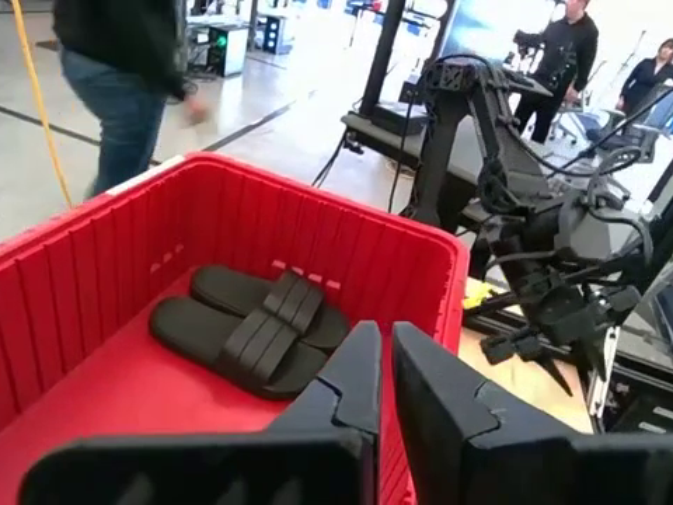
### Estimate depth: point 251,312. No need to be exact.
Roughly 632 millimetres from the viewpoint.

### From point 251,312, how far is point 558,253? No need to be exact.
Somewhere around 394 millimetres.

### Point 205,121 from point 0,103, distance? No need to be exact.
Just about 1422 millimetres.

